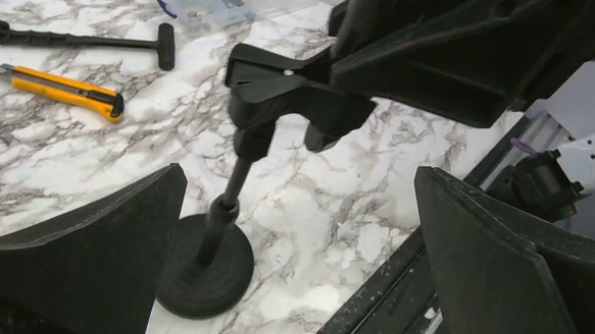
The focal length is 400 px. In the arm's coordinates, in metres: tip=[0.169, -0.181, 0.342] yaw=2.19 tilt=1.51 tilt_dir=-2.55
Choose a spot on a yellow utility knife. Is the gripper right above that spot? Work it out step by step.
Yellow utility knife: pixel (106, 102)
Going straight down, the gripper lands at: (197, 325)
Offset right in the picture ≈ -0.148 m
Offset up in the picture ≈ 0.230 m
Picture right, in the arm's axes = (cos(yaw), sin(yaw)) = (cos(2.19), sin(2.19)) = (-0.580, 0.814)
Picture up, in the arm's axes = (-sin(yaw), cos(yaw)) = (-0.814, -0.580)
Move = offset right · picture right + offset up · picture up = -0.148 · (-0.580, 0.814) + 0.230 · (-0.814, -0.580) = (-0.101, -0.254) m
New position = tip + move = (0.169, -0.181) + (-0.101, -0.254) = (0.068, -0.435) m
Length of the move = √((-0.101)² + (-0.254)²) = 0.273 m
Lined up (within 0.02 m)? 0.273 ≥ 0.02, so no
